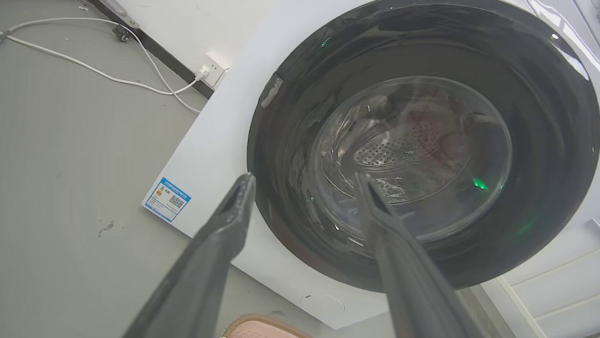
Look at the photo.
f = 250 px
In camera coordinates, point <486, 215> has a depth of 38 cm.
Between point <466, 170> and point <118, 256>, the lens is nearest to point <466, 170>.
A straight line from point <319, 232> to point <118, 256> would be 41 cm long.
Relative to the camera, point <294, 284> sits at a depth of 62 cm.
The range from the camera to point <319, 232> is 47 cm.
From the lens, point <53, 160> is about 53 cm away.
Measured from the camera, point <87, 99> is 68 cm away.
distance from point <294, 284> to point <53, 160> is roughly 61 cm
